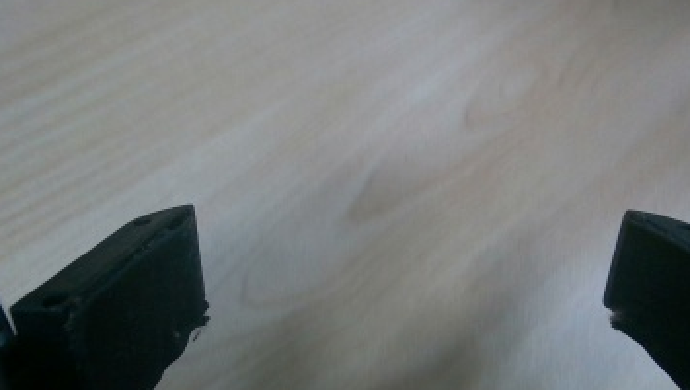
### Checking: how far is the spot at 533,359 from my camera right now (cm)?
11.9 cm

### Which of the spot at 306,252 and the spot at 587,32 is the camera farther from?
The spot at 587,32

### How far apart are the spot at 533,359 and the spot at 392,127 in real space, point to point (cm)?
8.9 cm

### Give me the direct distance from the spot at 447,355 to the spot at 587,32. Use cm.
15.0 cm

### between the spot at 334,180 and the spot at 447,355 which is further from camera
The spot at 334,180

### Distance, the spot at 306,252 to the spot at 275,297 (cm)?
1.7 cm

